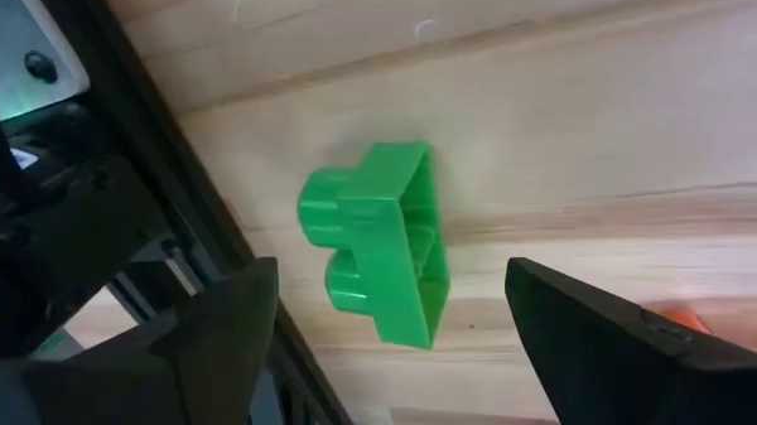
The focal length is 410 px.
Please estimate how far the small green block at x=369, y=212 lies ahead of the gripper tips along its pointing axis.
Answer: 0.007 metres
